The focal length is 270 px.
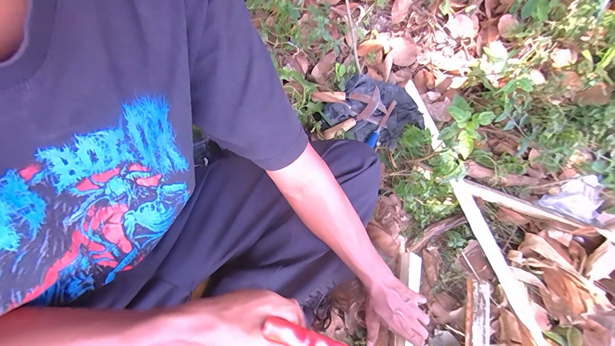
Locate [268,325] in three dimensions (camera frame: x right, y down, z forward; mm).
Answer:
(-37, 143, 252)

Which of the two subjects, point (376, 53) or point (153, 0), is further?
point (376, 53)

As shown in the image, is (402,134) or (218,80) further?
(402,134)

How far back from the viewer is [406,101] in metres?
0.746

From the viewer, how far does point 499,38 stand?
0.851 meters

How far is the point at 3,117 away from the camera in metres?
0.162

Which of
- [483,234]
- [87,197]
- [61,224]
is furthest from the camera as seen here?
[483,234]

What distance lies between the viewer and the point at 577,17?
811 millimetres

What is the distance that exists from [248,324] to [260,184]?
9.47 inches

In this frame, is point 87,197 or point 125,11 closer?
point 125,11

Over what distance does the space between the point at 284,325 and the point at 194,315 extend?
0.086m

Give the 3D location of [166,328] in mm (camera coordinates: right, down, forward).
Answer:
(-128, 141, 245)

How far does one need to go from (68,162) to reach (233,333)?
20.6cm

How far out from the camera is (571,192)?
68.7cm

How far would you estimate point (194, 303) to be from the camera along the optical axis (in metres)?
0.257

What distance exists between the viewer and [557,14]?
808 millimetres

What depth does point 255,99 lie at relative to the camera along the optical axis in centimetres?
28.8

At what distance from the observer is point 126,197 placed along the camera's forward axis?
11.48 inches

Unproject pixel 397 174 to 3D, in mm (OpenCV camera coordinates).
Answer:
(228, 4, 680)

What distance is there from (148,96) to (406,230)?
1.949 ft

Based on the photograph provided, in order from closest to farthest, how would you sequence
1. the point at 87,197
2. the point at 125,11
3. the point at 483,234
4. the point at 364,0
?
the point at 125,11
the point at 87,197
the point at 483,234
the point at 364,0

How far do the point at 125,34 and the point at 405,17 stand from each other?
872 millimetres

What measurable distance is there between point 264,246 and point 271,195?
0.279 ft
